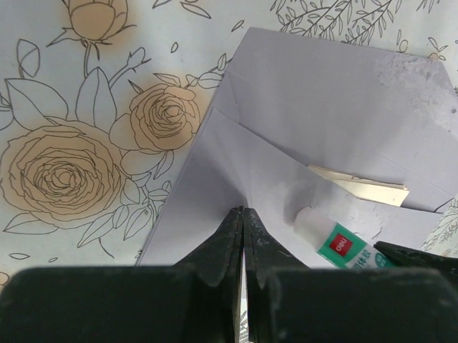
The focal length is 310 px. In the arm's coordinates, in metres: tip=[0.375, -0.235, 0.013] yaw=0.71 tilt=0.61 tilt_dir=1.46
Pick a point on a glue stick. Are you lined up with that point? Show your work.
Glue stick: pixel (343, 249)
Spot straight below the gripper: (240, 210)
Gap right in the image ≈ 0.042 m
Gap up in the image ≈ -0.018 m
Image right, in the arm's axes = (cos(yaw), sin(yaw)) = (cos(0.71), sin(0.71)) = (0.758, 0.652)
Image up, in the arm's axes = (-sin(yaw), cos(yaw)) = (-0.652, 0.758)
Move = gap right × image right + gap up × image up = 0.042 × (0.758, 0.652) + (-0.018) × (-0.652, 0.758) = (0.044, 0.014) m
Goal = tip + move = (0.375, -0.235) + (0.044, 0.014) = (0.419, -0.221) m
Length of the move = √(0.044² + 0.014²) = 0.046 m
Lined up (within 0.02 m)? 0.046 ≥ 0.02, so no
